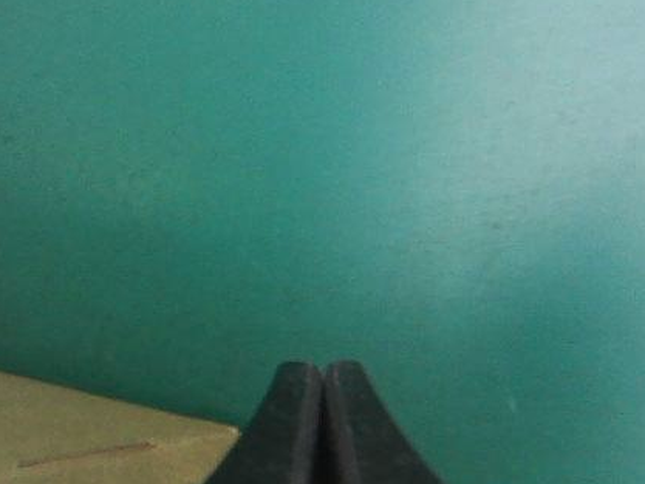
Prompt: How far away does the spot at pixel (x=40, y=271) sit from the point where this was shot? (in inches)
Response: 12.2 inches

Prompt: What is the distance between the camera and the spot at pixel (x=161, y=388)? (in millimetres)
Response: 292 millimetres

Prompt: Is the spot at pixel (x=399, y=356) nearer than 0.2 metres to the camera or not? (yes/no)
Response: no

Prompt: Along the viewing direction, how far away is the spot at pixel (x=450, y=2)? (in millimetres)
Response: 250 millimetres

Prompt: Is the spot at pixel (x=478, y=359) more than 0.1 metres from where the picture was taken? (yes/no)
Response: yes

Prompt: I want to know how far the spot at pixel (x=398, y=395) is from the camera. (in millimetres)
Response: 261 millimetres

